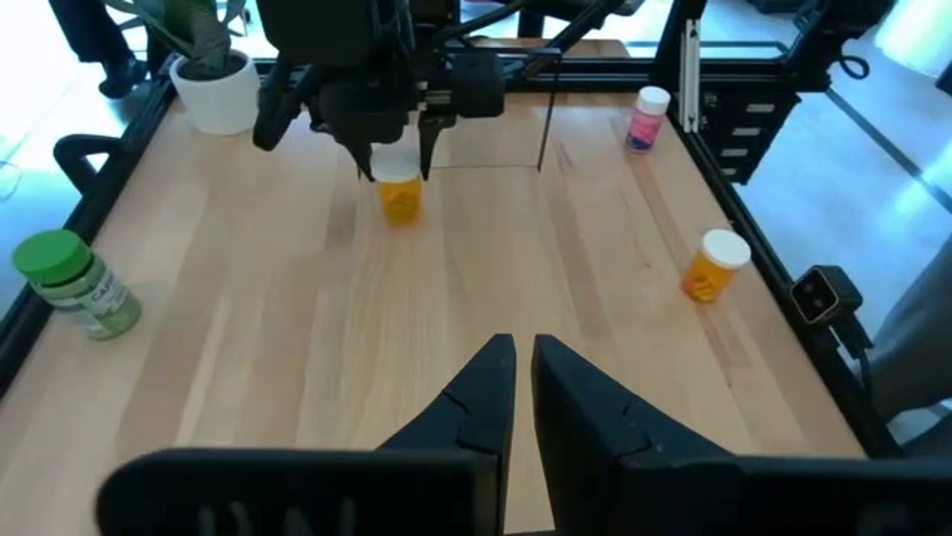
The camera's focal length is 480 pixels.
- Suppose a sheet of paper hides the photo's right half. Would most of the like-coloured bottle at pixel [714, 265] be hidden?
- Yes
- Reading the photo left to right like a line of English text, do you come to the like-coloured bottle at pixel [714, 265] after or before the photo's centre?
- After
